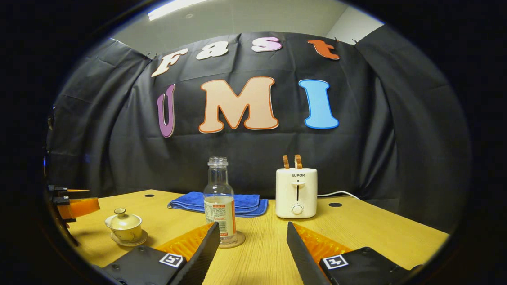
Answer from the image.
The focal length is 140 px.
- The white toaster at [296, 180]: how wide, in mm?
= 119
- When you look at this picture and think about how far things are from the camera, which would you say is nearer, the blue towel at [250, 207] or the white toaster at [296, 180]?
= white toaster
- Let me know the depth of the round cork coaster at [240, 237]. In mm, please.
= 284
